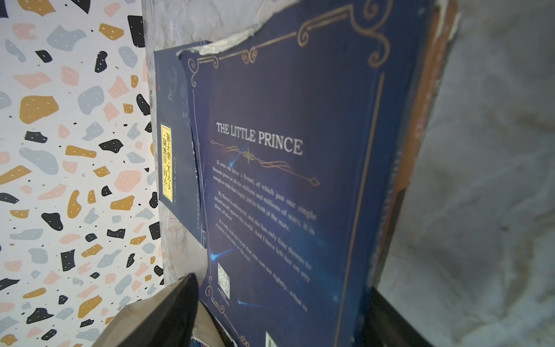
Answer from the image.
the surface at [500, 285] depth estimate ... 8.0 centimeters
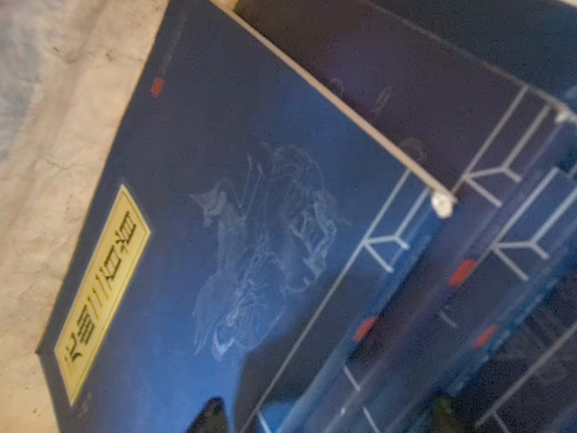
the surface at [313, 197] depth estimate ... 8.6 centimeters
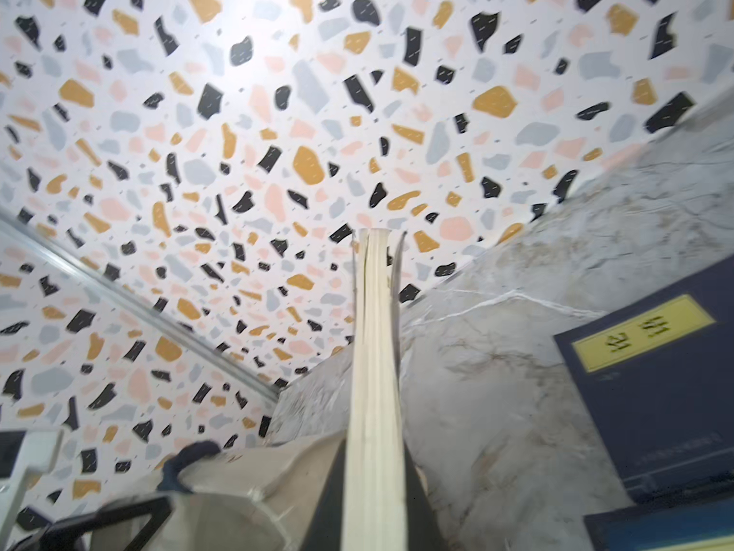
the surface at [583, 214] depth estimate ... 46.6 centimeters
